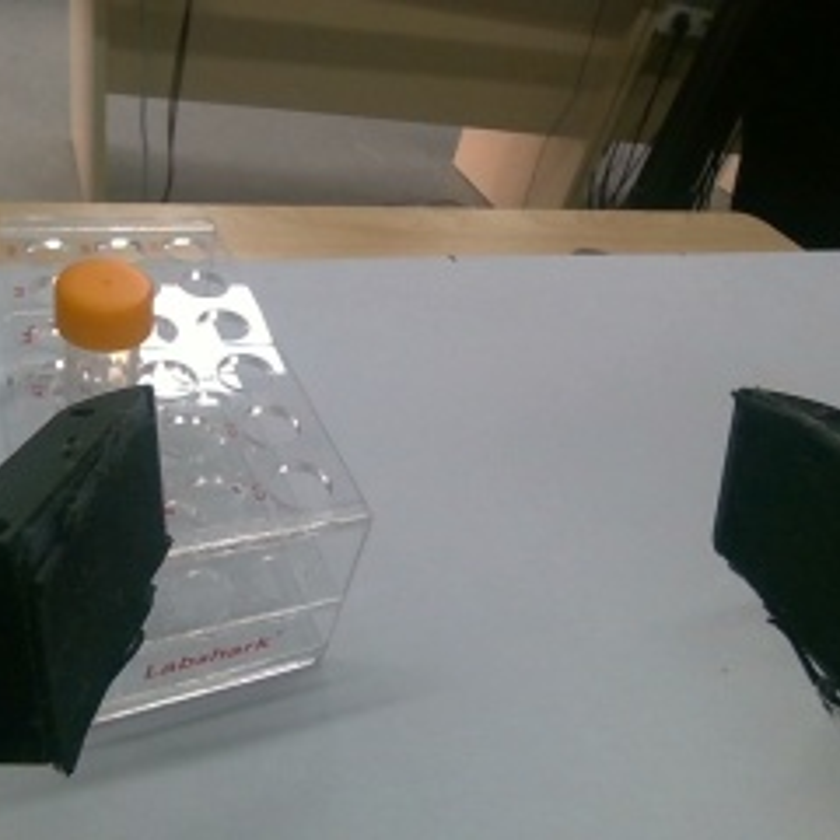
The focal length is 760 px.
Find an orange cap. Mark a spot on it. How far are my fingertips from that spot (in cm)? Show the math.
Where the fingertips would meet: at (427, 470), depth ≈ 11.4 cm
Orange cap: at (103, 288), depth ≈ 16.2 cm
Forward = object depth - fingertip depth = 16.2 - 11.4 = 4.8 cm
Right of the fingertips ≈ -6.5 cm
Down from the fingertips ≈ -3.6 cm
Total distance = √(forward² + right² + down²) = √(4.8² + (-6.5)² + (-3.6)²) = 8.8 cm
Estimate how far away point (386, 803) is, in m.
0.22
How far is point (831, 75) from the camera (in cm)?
126.1
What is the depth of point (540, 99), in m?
1.69
